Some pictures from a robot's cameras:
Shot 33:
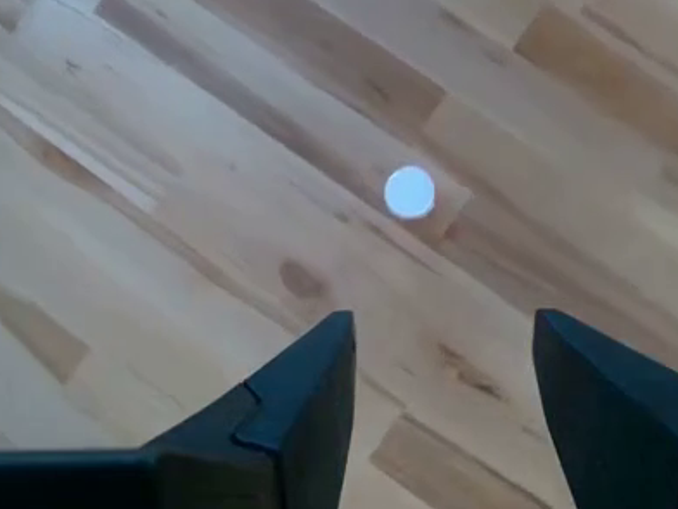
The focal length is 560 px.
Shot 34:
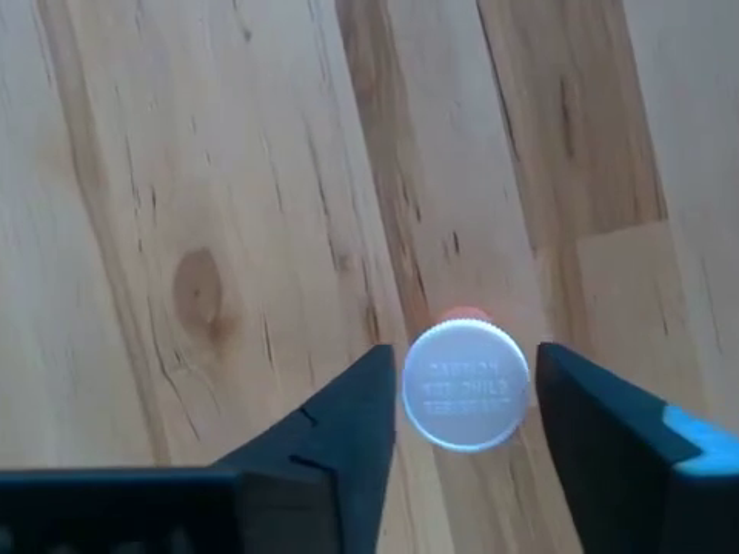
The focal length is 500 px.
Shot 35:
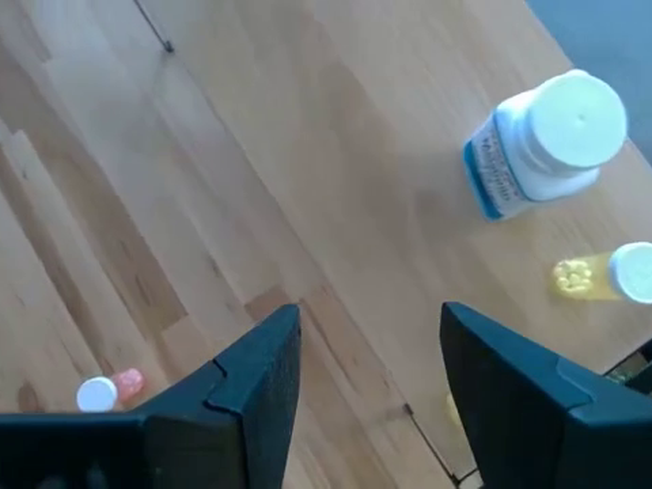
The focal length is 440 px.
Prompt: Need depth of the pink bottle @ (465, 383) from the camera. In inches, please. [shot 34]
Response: 3.8 inches

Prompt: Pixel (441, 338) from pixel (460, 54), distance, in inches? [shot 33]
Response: 7.0 inches

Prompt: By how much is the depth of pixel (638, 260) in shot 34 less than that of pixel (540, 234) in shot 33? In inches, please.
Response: 7.5 inches

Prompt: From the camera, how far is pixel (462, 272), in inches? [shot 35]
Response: 9.6 inches

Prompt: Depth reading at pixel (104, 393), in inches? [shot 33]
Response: 15.0 inches

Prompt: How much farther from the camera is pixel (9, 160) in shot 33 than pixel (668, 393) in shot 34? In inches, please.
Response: 9.9 inches

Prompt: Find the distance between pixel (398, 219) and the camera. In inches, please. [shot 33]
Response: 13.7 inches

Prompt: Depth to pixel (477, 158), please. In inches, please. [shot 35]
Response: 8.9 inches

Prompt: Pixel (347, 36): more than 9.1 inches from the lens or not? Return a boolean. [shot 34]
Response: false

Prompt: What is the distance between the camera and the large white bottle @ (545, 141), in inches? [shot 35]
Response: 6.7 inches

